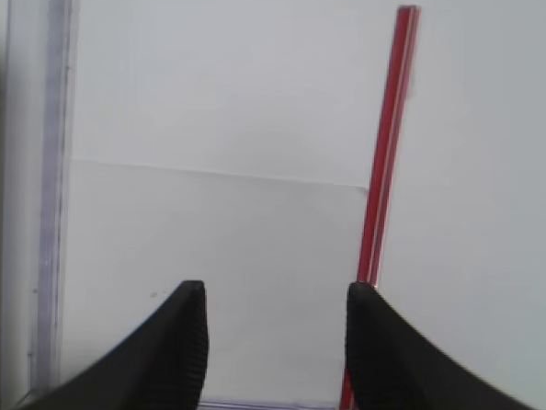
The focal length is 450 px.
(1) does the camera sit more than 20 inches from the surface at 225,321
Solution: No
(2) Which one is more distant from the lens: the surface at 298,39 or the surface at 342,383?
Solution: The surface at 298,39
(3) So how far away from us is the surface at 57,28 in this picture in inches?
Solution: ~8.4 inches
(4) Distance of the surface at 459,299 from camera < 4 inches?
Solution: No
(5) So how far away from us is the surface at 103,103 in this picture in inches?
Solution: ~8.6 inches
